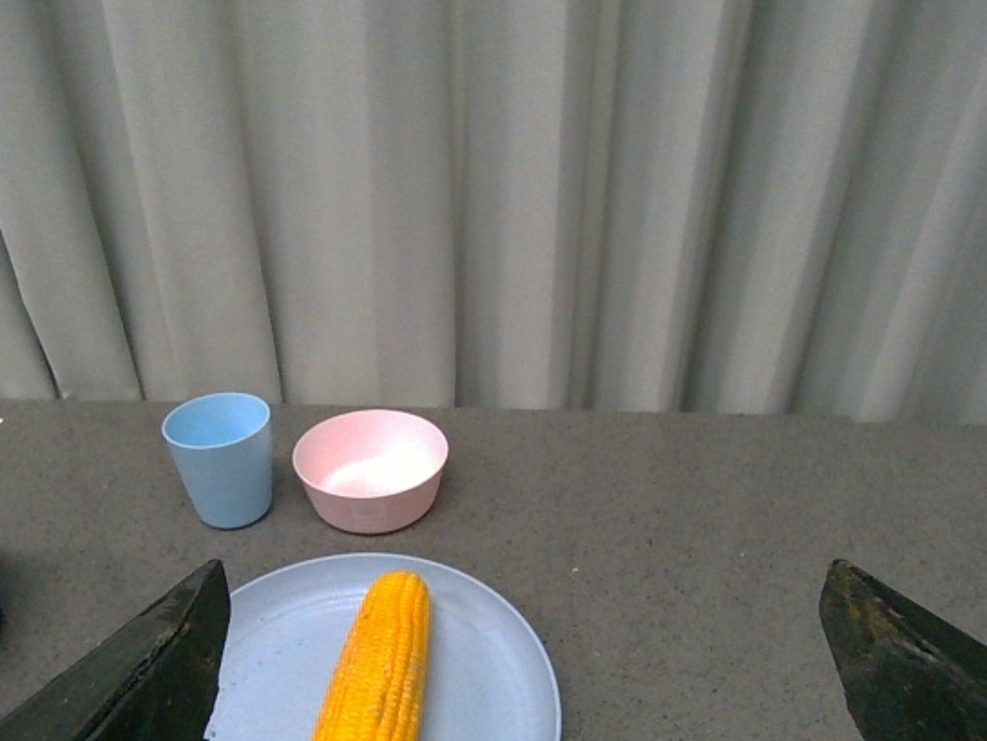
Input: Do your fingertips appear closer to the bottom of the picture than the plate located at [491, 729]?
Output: no
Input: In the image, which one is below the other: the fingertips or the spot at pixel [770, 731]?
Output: the spot at pixel [770, 731]
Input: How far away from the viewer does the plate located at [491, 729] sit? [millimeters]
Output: approximately 387 mm
